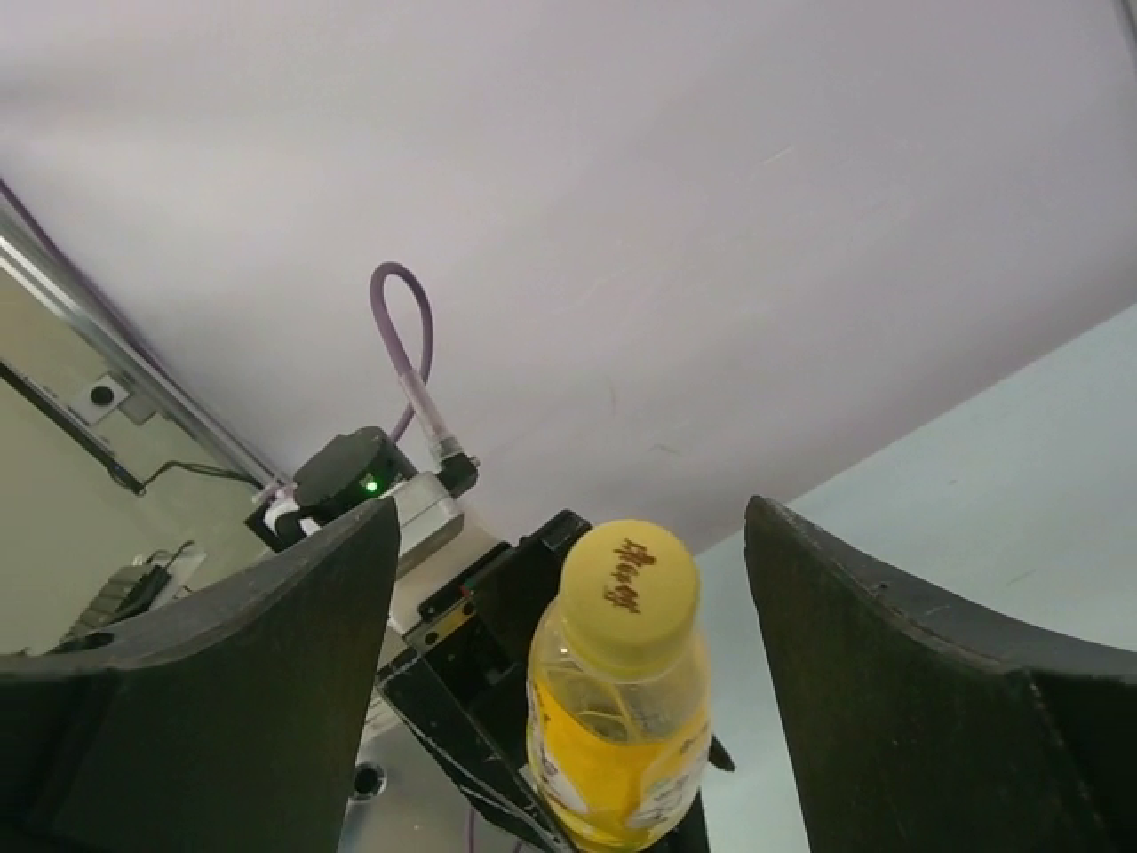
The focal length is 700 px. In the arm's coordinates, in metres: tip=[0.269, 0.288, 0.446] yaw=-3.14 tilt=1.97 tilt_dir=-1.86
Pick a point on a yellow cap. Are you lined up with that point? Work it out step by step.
Yellow cap: pixel (629, 578)
Where the gripper would land if lowered straight down: (629, 584)
Error right in the image ~ 0.000 m
Error up in the image ~ 0.002 m
Image right, in the arm's axes = (cos(yaw), sin(yaw)) = (cos(-3.14), sin(-3.14)) = (-1.000, -0.002)
Image up, in the arm's axes = (-sin(yaw), cos(yaw)) = (0.002, -1.000)
Move = error right * image right + error up * image up = 0.000 * (-1.000, -0.002) + 0.002 * (0.002, -1.000) = (0.000, -0.002) m
New position = tip + move = (0.269, 0.288) + (0.000, -0.002) = (0.269, 0.286) m
Distance to move = sqrt(0.000**2 + (-0.002)**2) = 0.002 m
Lined up (within 0.02 m)? 0.002 < 0.02, so yes
